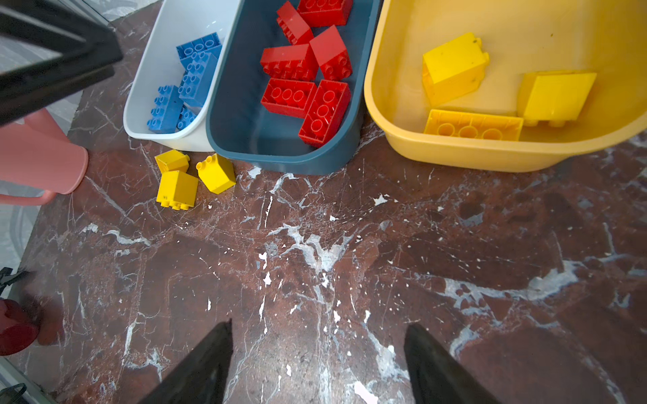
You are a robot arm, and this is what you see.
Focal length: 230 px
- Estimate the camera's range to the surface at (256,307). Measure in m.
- Estimated at 0.244 m.
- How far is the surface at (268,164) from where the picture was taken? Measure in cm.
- The surface at (268,164) sits about 21.3 cm away.
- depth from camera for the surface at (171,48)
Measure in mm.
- Estimated at 346 mm.
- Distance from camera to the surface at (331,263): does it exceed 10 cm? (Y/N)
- Y
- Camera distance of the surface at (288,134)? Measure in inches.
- The camera is 10.8 in from the surface at (288,134).
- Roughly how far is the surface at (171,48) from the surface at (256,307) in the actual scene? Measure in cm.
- That's roughly 37.4 cm.
